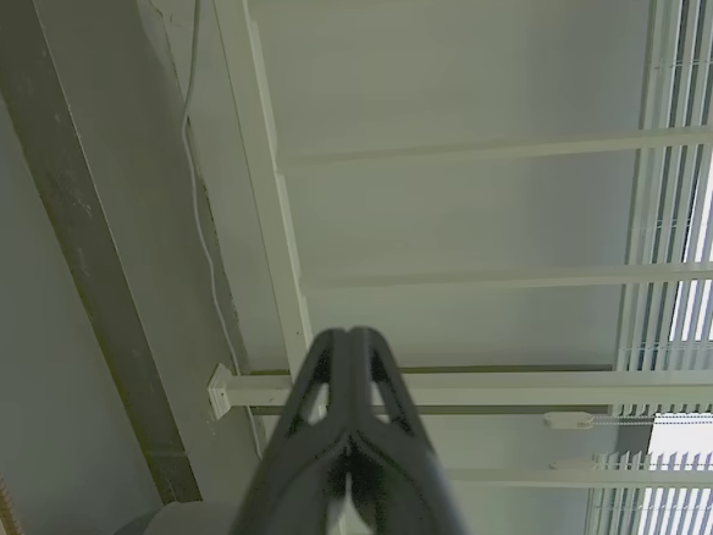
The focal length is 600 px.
The z-distance from the camera to the surface at (676, 31) is 841 mm.
The z-distance from the camera to the surface at (131, 21) is 820 mm.
The z-distance from the camera to the surface at (548, 385) is 941 mm.
The z-distance from the camera to the surface at (177, 490) is 930 mm.
The z-distance from the camera to the surface at (189, 279) is 953 mm.
The z-distance from the camera to the surface at (244, 308) is 1167 mm.
A string stretched from the surface at (131, 21) to the surface at (189, 279) would measure 381 mm.
The straight-line distance between the surface at (676, 31) and the surface at (548, 385) is 530 mm.
